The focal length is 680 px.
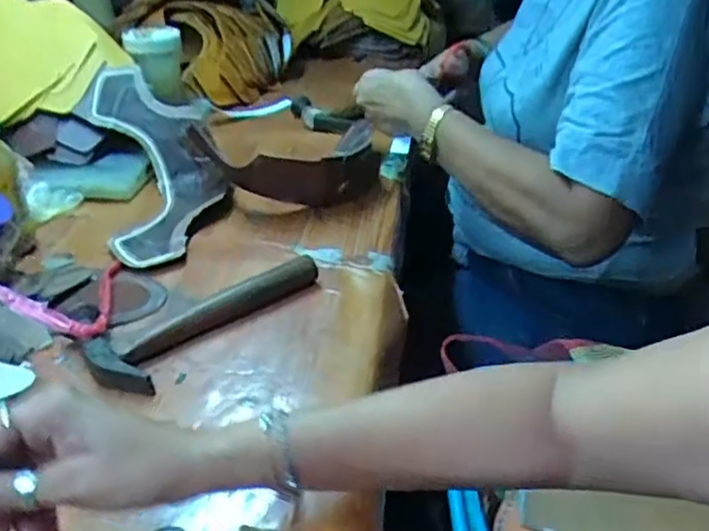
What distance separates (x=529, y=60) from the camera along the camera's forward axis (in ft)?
2.54

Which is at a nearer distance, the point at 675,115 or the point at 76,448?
the point at 76,448

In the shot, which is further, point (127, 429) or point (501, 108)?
point (501, 108)

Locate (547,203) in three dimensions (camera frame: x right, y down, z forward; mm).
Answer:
(180, -58, 633)

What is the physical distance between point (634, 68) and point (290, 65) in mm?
781

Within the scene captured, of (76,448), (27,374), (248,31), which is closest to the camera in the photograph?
(76,448)

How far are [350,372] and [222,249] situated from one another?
227 millimetres

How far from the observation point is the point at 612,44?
0.62m

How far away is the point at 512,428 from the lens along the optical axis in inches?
15.33

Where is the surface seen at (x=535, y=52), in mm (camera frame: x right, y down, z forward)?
(206, -244, 774)

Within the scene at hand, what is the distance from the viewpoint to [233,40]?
1.13m

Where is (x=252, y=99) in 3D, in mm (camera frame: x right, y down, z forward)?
(-169, -276, 1123)

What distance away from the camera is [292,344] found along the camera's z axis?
22.30 inches

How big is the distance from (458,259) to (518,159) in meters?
0.30

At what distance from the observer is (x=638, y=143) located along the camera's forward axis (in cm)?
61.5

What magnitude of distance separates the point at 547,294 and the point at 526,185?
229mm

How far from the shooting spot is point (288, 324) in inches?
22.97

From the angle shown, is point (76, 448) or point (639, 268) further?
point (639, 268)

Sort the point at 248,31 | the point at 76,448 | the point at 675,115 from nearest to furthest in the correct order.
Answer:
the point at 76,448, the point at 675,115, the point at 248,31

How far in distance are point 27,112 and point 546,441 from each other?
739 millimetres

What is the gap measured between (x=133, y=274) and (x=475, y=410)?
15.84 inches

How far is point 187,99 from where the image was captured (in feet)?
3.39

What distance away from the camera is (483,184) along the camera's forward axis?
2.163ft
